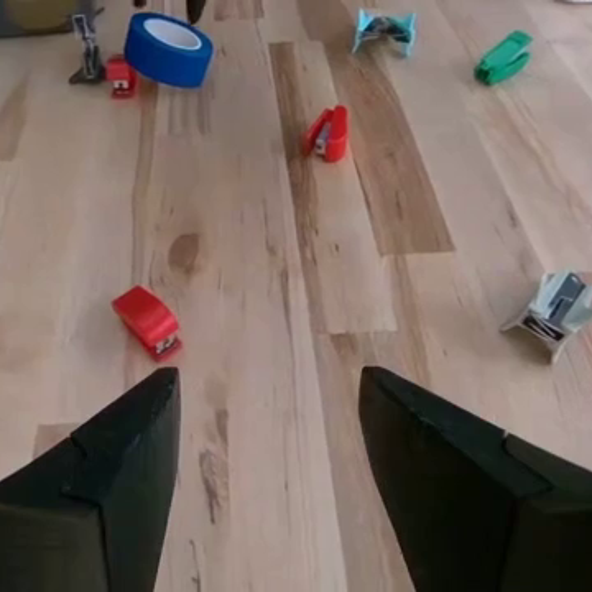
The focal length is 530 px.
Q: From the camera's view, which side of the teal remover @ 382,32 should I push, left or right, to slide it away from the green stapler @ 500,58?
A: right
Q: If the teal remover @ 382,32 drifted to the left in the image, would it gain clearance from the silver remover @ 558,313?
A: yes
Q: Suppose a fan blew on the green stapler @ 500,58 from the side that faces the centre of the picture. Which way would it get pushed, left or right?
A: right
Q: If this photo were converted to a disparity image with closer points shown lighter, which would be darker, the teal remover @ 382,32 or the silver remover @ 558,313?
A: the teal remover
Q: If this picture were rotated 90 degrees counterclockwise, which of the silver remover @ 558,313 or the teal remover @ 382,32 would be further left?
A: the teal remover
